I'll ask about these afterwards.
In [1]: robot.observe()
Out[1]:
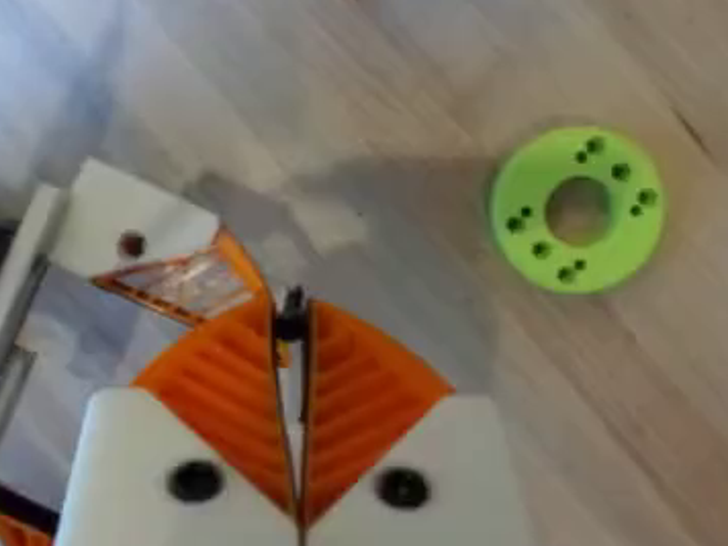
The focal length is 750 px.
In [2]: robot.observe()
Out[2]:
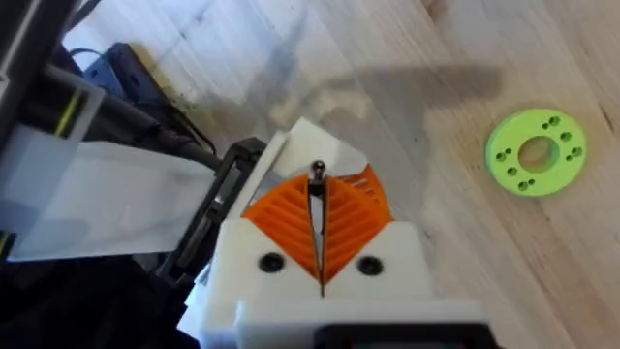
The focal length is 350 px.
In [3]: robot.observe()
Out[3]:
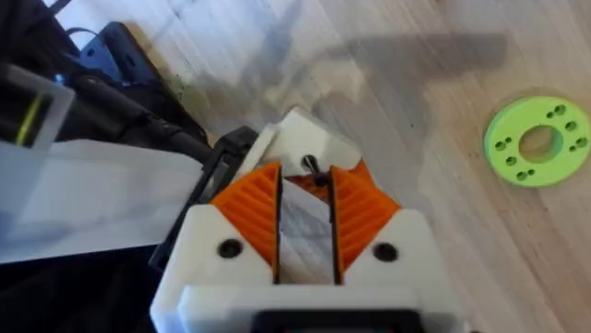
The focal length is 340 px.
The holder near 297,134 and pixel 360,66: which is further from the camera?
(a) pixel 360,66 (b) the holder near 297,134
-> a
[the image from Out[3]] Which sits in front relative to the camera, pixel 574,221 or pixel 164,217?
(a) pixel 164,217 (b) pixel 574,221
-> a
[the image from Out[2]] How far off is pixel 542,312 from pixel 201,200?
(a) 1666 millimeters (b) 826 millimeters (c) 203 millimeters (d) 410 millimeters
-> d
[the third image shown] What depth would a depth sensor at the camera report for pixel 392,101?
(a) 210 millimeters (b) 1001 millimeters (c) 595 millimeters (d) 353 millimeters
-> d
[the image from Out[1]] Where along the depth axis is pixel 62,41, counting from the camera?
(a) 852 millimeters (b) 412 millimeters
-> b
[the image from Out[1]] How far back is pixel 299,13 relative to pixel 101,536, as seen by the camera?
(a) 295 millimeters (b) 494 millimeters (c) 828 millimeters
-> a
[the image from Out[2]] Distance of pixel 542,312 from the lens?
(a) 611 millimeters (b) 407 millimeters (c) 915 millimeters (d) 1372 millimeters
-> b
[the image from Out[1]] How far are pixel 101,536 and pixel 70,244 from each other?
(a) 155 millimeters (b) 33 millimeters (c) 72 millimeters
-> a
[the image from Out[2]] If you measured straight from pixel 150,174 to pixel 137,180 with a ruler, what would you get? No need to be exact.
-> 8 millimeters
